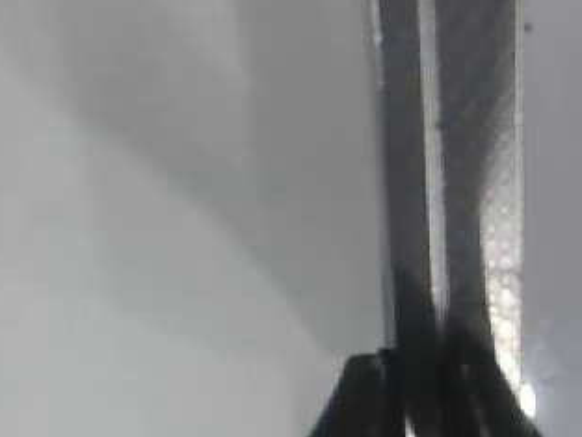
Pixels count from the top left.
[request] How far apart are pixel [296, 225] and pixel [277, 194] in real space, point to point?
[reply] 5 millimeters.
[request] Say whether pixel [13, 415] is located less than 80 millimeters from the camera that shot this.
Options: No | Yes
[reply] No
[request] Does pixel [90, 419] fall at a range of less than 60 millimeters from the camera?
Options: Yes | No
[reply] No
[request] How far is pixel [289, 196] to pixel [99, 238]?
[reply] 25 millimeters.
